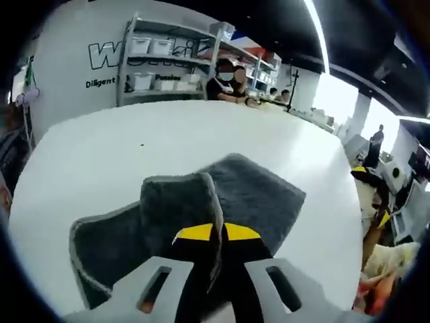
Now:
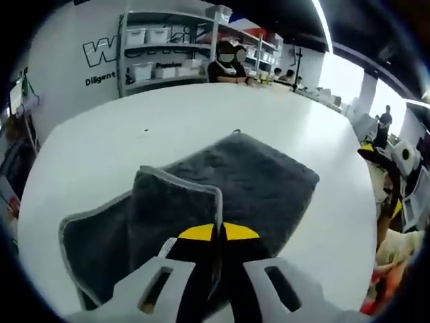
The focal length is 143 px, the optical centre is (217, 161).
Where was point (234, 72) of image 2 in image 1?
[231, 91]
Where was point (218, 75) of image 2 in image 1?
[218, 93]
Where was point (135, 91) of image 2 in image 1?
[133, 101]
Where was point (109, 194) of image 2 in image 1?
[111, 202]
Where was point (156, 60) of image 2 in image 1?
[156, 72]
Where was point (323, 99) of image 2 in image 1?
[316, 119]
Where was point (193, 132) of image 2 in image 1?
[191, 149]
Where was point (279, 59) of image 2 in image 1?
[275, 79]
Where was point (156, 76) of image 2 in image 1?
[154, 87]
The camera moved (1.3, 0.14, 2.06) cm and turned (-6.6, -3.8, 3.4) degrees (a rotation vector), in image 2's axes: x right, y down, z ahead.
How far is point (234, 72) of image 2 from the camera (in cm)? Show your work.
In image 1: (231, 91)
Lens distortion: too large to triangulate
Estimated depth ~ 135.6 cm
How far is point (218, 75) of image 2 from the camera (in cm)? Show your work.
In image 1: (218, 93)
Lens distortion: too large to triangulate
Estimated depth ~ 131.4 cm
